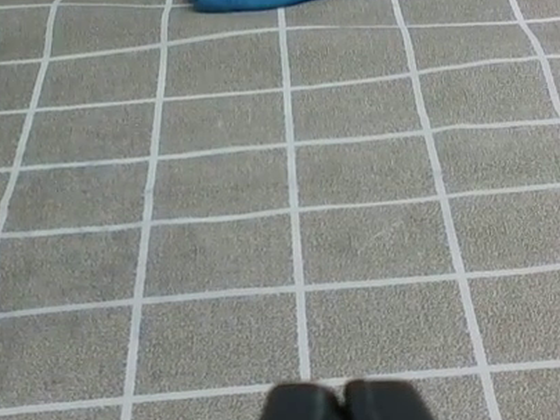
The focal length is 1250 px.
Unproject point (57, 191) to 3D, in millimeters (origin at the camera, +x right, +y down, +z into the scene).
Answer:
(-75, -6, 427)

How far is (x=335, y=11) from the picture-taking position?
520 mm

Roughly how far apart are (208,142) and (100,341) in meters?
0.104

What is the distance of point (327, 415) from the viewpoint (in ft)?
0.348

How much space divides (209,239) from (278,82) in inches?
3.89

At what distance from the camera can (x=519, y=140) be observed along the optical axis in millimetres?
430

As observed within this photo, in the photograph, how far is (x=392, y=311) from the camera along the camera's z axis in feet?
1.193

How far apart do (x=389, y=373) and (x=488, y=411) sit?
2.9 centimetres

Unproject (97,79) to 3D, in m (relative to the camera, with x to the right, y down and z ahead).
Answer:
(-0.071, -0.051, 0.487)

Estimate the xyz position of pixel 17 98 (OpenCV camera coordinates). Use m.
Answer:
(-0.100, -0.043, 0.479)

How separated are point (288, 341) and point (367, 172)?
0.086 meters

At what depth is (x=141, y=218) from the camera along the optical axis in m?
0.411

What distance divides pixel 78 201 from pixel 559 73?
18.4 cm

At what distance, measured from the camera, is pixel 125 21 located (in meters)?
0.525

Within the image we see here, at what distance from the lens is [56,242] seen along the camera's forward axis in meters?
0.404

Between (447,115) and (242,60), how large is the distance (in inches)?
3.56

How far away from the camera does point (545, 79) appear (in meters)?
0.463

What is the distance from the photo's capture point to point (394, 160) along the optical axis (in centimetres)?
42.7
